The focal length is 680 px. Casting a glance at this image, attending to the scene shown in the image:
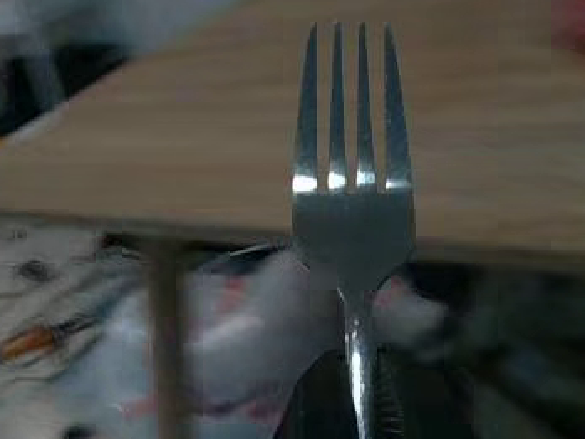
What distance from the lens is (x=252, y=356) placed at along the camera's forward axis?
102.6 cm

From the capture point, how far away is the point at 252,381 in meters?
1.040

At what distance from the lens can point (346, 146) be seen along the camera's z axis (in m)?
0.131

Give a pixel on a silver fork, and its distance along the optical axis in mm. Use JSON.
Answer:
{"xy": [354, 232], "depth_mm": 118}

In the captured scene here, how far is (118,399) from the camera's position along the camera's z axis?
1057 millimetres

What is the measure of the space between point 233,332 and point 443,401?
94.7cm

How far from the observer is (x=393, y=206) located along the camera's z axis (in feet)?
0.397

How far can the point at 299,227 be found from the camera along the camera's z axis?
0.395 ft

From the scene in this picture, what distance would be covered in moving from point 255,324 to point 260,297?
0.173 ft

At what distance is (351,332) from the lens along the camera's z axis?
10.4 cm

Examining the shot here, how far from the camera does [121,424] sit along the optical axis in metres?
1.052

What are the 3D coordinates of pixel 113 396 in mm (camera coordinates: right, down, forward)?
(-289, 285, 1066)

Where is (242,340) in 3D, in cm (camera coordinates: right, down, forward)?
(-7.6, 18.5, 101.6)
